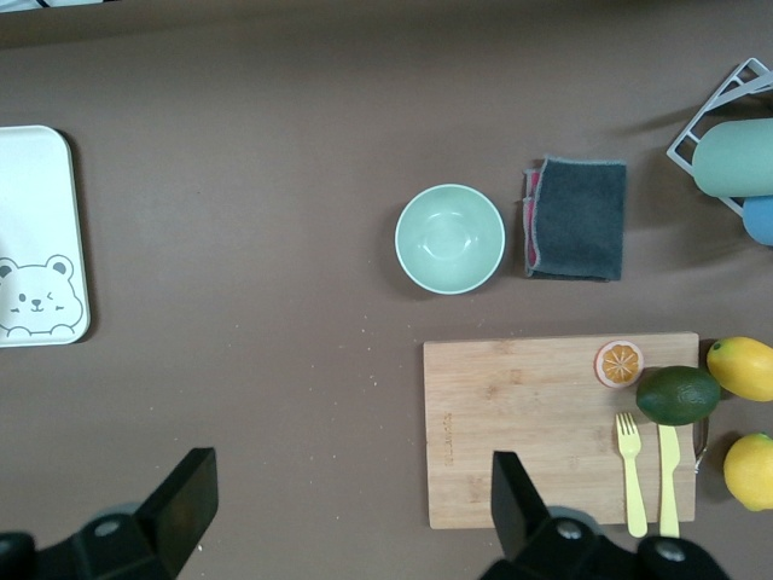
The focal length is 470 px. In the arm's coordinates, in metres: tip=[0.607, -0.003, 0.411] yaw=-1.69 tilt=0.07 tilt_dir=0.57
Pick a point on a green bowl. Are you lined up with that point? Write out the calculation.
Green bowl: pixel (449, 235)
Going straight down, the gripper lands at: (392, 319)
Error right in the image ≈ 0.069 m
Error up in the image ≈ 0.101 m
Image right, in the arm's axes = (cos(yaw), sin(yaw)) = (cos(-1.69), sin(-1.69)) = (-0.119, -0.993)
Image up, in the arm's axes = (-sin(yaw), cos(yaw)) = (0.993, -0.119)
Move = error right × image right + error up × image up = 0.069 × (-0.119, -0.993) + 0.101 × (0.993, -0.119) = (0.092, -0.081) m
Target = tip + move = (0.607, -0.003) + (0.092, -0.081) = (0.699, -0.084) m
Length of the move = √(0.092² + (-0.081)²) = 0.123 m
Lined up (within 0.02 m)? 0.123 ≥ 0.02, so no
